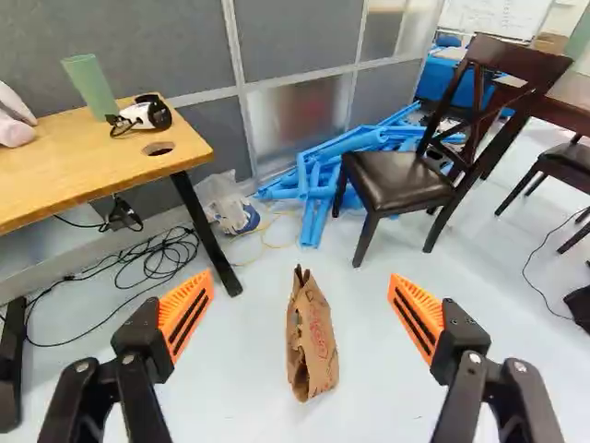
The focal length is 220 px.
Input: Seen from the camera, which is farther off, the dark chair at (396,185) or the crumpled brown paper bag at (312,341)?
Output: The dark chair.
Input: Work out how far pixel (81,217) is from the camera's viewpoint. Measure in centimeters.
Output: 100.4 cm.
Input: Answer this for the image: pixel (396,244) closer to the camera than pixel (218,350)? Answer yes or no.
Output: No.
